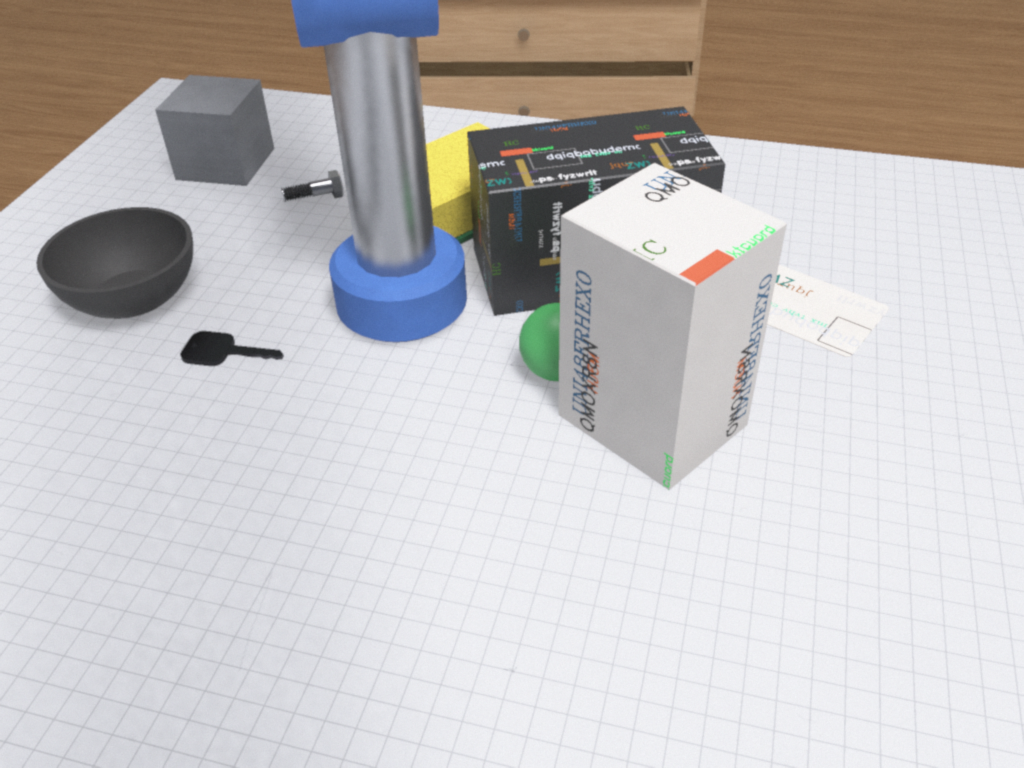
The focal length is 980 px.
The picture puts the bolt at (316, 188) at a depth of 632 millimetres.
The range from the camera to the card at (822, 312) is 540 millimetres.
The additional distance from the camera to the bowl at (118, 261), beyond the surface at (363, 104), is 128 millimetres.
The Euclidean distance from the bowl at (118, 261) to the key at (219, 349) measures 108 millimetres.
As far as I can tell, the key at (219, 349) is 525 millimetres from the camera.
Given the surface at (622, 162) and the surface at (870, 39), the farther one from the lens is the surface at (870, 39).
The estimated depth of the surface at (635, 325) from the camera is 406 millimetres.
